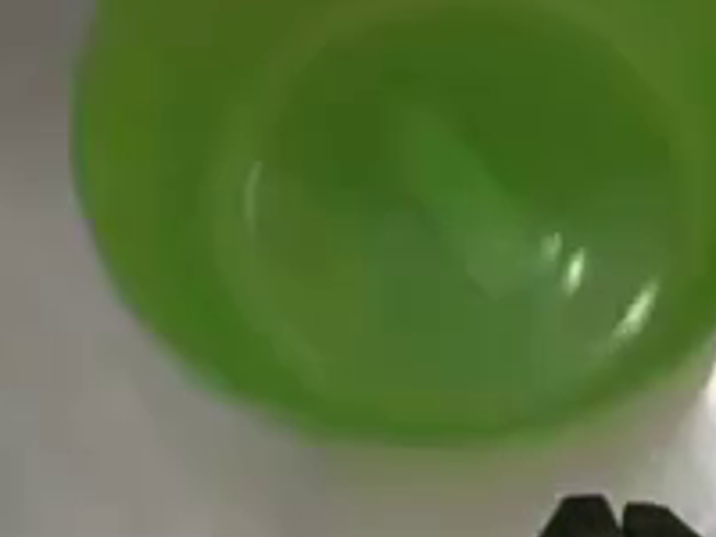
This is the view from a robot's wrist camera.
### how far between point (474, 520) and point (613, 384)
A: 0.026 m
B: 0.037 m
B: 0.037 m

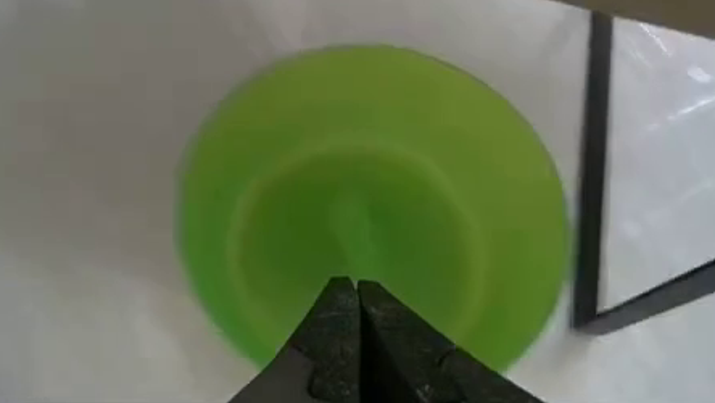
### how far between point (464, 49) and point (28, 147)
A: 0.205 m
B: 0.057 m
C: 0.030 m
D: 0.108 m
A: 0.205 m

